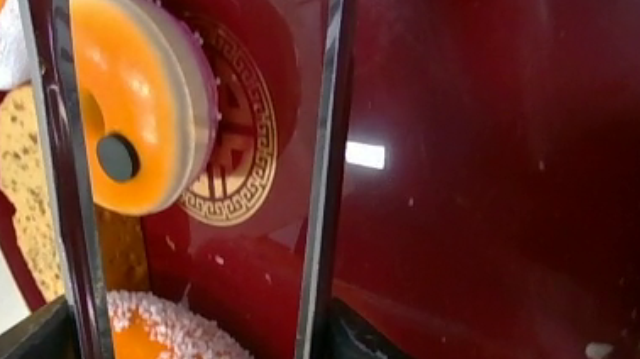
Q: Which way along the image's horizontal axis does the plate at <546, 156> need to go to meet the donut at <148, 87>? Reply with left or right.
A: Left
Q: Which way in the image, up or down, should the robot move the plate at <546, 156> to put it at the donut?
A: Up
